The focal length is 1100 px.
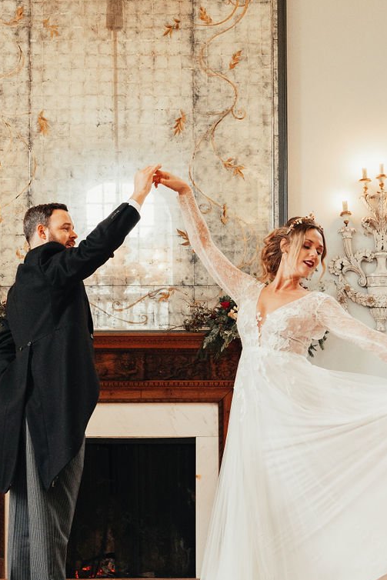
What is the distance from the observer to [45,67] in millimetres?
6763

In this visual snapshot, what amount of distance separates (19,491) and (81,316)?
748mm

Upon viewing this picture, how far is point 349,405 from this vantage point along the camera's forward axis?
14.6 feet

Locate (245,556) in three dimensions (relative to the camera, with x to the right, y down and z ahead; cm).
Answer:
(19, 102, 422)

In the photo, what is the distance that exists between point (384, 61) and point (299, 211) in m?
1.09

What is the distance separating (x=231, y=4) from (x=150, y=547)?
336cm

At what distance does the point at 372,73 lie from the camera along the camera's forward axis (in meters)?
6.94

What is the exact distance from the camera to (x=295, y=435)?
14.3ft

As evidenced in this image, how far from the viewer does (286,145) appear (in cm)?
682

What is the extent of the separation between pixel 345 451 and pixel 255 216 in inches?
105

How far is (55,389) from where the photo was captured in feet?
14.2

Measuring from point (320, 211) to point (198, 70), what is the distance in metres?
1.16

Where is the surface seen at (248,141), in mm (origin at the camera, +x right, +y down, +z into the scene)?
(335, -913, 6797)

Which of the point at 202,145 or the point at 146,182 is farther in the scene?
the point at 202,145

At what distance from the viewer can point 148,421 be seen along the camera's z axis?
646 centimetres

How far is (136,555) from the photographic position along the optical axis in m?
6.50

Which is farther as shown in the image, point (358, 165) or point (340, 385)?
point (358, 165)

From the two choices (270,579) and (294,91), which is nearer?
(270,579)

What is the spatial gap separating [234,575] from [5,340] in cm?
135

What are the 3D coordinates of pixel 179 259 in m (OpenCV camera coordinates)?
(-0.09, -0.19, 6.71)

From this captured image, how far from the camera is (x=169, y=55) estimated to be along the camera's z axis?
22.4 ft
